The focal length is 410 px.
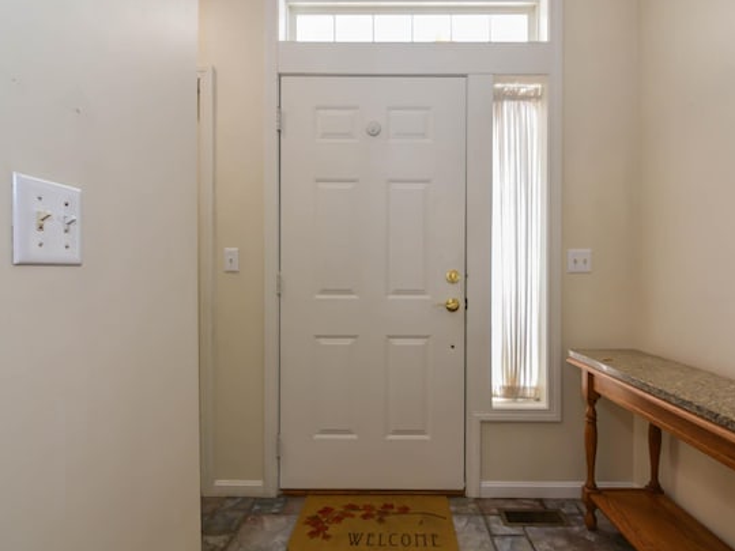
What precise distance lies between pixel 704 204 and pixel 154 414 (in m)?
2.01

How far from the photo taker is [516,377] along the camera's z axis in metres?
2.09

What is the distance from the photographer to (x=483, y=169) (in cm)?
204

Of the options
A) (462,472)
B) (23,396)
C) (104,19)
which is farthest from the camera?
(462,472)

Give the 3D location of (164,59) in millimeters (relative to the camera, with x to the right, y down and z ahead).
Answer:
(-464, -497, 972)

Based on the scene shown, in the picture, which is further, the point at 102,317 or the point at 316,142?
the point at 316,142

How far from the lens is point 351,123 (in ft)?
6.86

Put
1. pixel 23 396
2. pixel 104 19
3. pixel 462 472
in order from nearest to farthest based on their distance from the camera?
pixel 23 396
pixel 104 19
pixel 462 472

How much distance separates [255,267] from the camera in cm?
214

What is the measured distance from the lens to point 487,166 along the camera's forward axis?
204cm

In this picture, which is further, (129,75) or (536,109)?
(536,109)

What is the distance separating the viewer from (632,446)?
2.02 metres

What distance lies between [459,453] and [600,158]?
1.67 m

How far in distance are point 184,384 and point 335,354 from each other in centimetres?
108

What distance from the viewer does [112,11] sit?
2.61 feet

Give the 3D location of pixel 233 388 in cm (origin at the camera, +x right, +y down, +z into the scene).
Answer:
(-68, 58, 215)

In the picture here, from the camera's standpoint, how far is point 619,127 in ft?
6.58

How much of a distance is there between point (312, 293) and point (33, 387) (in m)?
1.49

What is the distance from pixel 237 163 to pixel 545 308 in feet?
5.73

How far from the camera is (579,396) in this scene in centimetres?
203

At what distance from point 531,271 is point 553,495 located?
1144 millimetres

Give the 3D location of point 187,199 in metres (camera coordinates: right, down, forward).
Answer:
(-0.46, -0.20, 1.10)

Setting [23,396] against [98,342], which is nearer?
[23,396]
